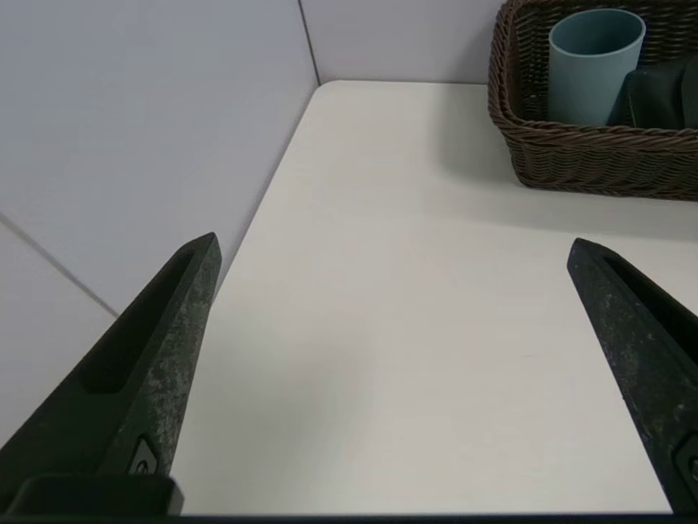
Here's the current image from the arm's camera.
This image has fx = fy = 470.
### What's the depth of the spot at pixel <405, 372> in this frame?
roughly 0.37 meters

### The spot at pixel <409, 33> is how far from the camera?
roughly 0.54 meters

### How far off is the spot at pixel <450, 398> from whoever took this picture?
roughly 0.35 meters

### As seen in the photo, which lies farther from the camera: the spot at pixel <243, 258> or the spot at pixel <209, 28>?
the spot at pixel <243, 258>

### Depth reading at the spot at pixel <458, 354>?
roughly 0.37 meters

